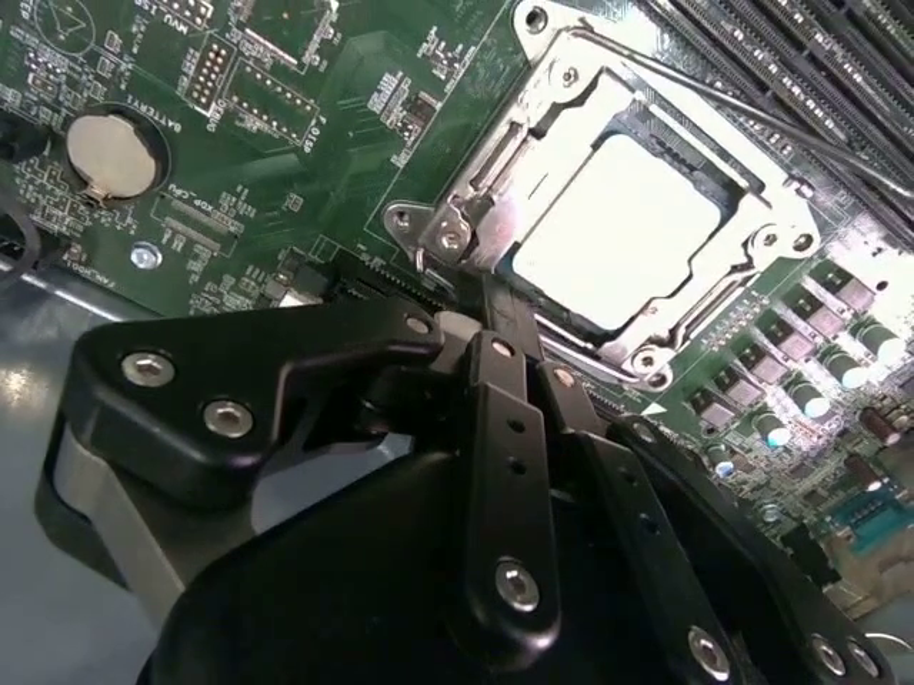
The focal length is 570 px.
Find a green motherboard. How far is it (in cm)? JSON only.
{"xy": [287, 86], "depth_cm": 13.2}
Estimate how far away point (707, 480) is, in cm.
11.1
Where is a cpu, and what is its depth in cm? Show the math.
Position in the image: (614, 236)
Endpoints: (567, 306), (675, 170)
Span in the image = sqrt((675 - 567)^2 + (306 - 170)^2) = 174 px
Physical span ≈ 4.4 cm
Depth = focal length * physical span / span in the image = 570 * 4.4 / 174 = 14.4 cm
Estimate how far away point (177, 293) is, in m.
0.16
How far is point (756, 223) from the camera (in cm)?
14.6
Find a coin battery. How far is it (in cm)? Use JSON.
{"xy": [113, 156], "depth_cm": 13.3}
